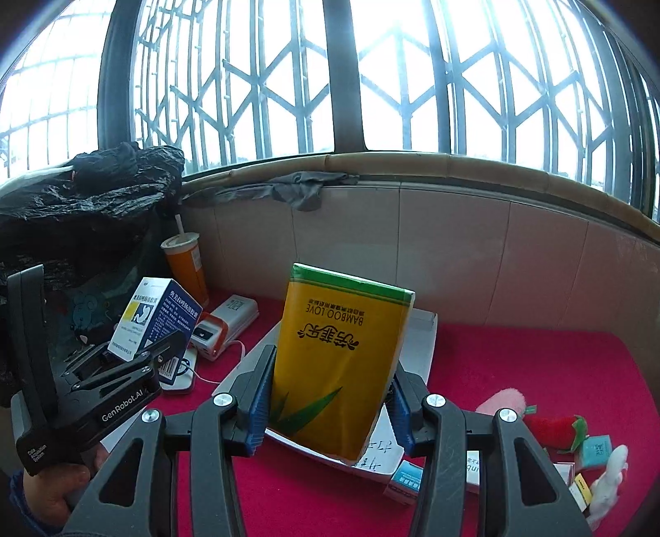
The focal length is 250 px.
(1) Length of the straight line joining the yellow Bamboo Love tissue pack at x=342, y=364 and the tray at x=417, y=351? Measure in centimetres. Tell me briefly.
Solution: Around 35.6cm.
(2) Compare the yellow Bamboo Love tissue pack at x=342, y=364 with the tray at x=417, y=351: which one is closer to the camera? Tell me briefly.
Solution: The yellow Bamboo Love tissue pack is nearer the lens.
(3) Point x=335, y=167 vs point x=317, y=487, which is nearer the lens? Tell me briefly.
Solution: Looks like point x=317, y=487.
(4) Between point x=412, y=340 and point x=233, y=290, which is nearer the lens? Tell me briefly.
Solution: I'd say point x=412, y=340.
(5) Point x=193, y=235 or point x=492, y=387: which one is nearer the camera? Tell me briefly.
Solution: That's point x=492, y=387.
